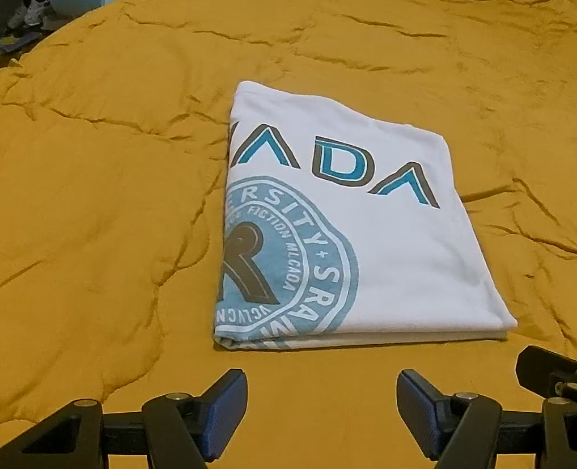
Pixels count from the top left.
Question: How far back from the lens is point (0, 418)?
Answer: Roughly 7.8 in.

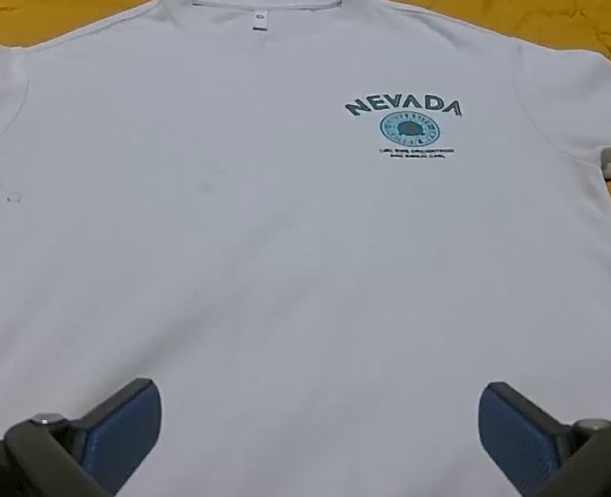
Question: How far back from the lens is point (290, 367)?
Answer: Roughly 12.6 in.

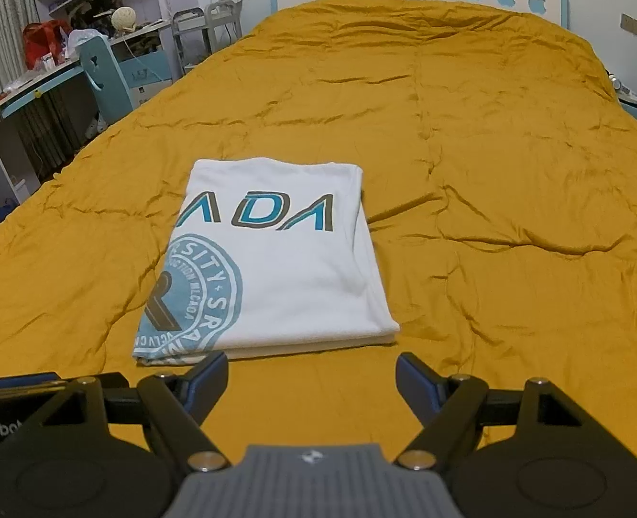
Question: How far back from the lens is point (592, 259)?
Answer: Roughly 14.6 in.

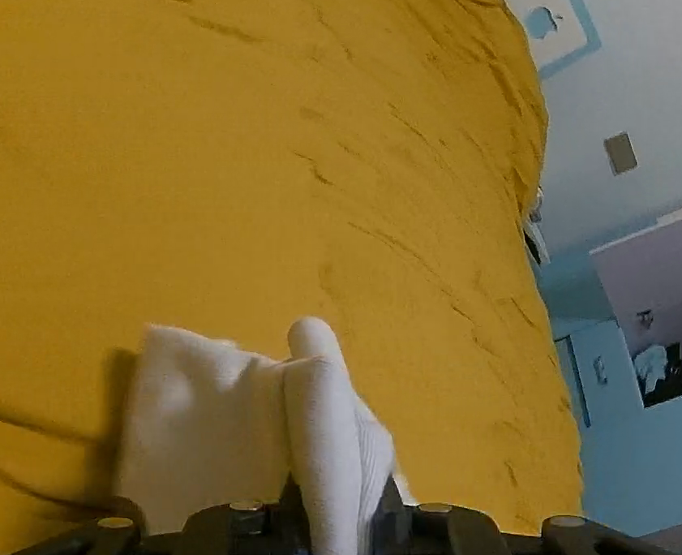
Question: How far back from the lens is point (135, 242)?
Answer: Roughly 12.3 in.

